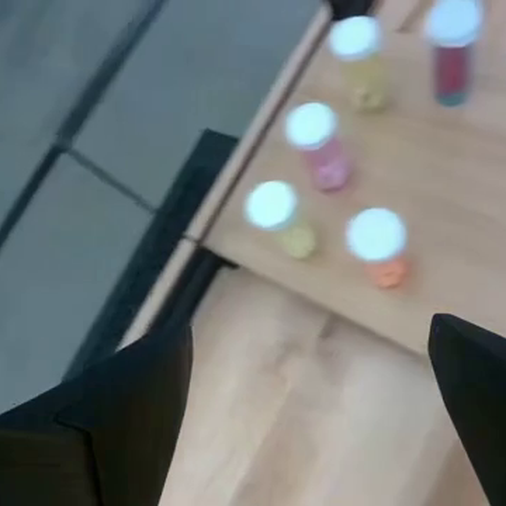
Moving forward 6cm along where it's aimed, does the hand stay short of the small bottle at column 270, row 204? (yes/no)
Yes
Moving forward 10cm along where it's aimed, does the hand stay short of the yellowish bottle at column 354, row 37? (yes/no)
Yes
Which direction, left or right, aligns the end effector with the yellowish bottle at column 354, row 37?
right
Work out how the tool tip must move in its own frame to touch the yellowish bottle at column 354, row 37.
Right: 3.8cm, up: 8.5cm, forward: 18.5cm
